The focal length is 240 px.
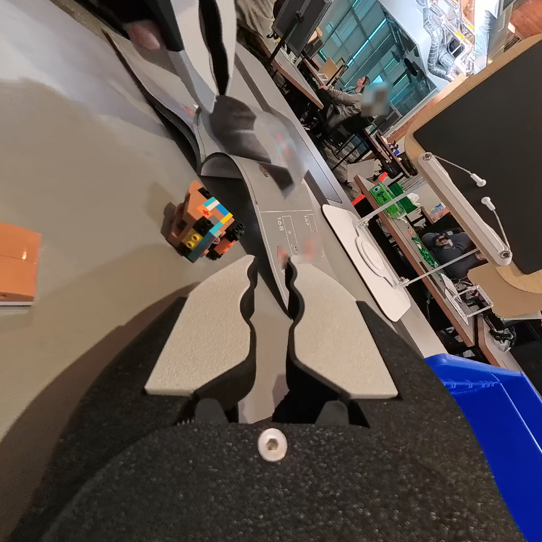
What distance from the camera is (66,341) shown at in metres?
0.11

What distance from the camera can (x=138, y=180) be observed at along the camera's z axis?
18.4 cm

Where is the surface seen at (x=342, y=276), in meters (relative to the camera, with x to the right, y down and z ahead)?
(0.099, 0.007, 0.338)

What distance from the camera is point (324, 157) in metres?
4.16

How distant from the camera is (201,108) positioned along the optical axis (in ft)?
0.76

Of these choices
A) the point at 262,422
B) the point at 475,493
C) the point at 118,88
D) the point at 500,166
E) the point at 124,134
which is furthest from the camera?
the point at 500,166

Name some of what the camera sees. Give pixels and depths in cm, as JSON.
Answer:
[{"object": "blue bin", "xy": [501, 440], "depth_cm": 26.8}, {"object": "lifted page", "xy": [252, 133], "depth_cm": 23.6}]

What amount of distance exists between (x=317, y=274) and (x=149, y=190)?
0.15 m

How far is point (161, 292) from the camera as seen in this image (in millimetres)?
151

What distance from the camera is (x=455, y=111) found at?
396mm

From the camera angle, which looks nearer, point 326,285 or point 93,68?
point 326,285

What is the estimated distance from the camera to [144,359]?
7.1 centimetres

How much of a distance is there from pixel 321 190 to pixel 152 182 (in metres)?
0.35

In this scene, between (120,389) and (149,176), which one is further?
(149,176)

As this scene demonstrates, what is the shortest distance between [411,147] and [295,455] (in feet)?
1.68

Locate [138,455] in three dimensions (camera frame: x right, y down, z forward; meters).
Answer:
(-0.026, 0.036, 0.048)

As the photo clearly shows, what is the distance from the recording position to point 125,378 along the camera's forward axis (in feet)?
0.21

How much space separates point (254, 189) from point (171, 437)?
0.20m
